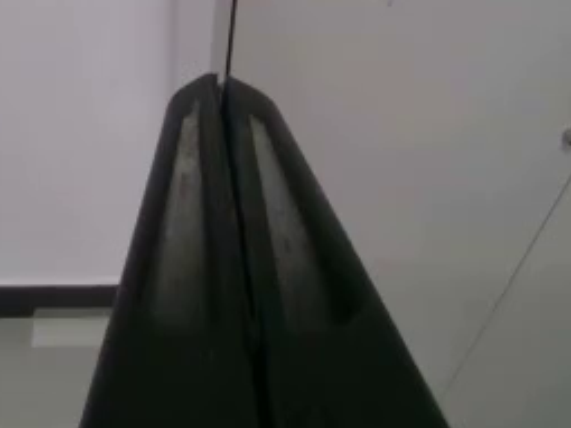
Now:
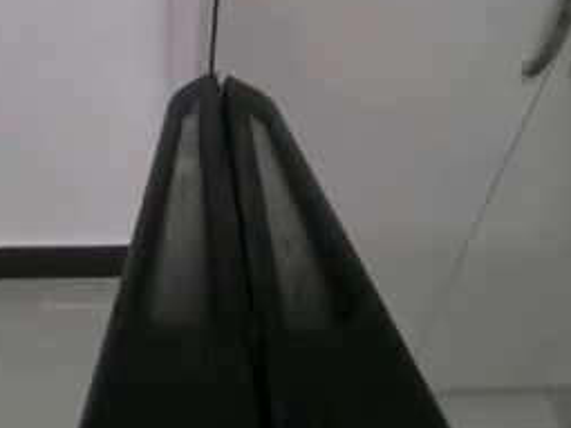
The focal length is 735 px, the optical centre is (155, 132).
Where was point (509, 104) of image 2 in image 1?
[547, 171]
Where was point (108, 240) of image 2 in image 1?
[99, 280]
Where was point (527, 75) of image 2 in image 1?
[570, 143]
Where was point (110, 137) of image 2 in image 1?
[108, 178]
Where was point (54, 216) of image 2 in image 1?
[49, 256]
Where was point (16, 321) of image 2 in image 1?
[9, 366]
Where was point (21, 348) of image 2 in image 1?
[13, 395]
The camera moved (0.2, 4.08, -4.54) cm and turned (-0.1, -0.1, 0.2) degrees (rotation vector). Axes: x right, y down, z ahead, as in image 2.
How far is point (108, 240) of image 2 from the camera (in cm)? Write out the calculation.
In image 1: (99, 280)
Lens distortion: small
With the camera's turn undone = (99, 280) rotated by (0.1, 0.1, -0.2) degrees = (101, 279)
Parallax in y = 279 - 240 = 39 px
Pixels from centre = 279 - 132 = 147 px
Depth = (focal length × move down - pixels from centre × move ahead) / parallax = (735 × 4.08 - 147 × (-4.54)) / 39 = (2998.8 - (-667.38)) / 39 = 3666.18 / 39 = 94.0 cm
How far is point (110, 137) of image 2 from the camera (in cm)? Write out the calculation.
In image 1: (108, 178)
Lens distortion: small
With the camera's turn undone = (108, 178) rotated by (0.1, 0.1, -0.2) degrees = (109, 177)
Parallax in y = 177 - 137 = 40 px
Pixels from centre = 177 - 132 = 45 px
Depth = (focal length × move down - pixels from centre × move ahead) / parallax = (735 × 4.08 - 45 × (-4.54)) / 40 = (2998.8 - (-204.3)) / 40 = 3203.1 / 40 = 80.1 cm
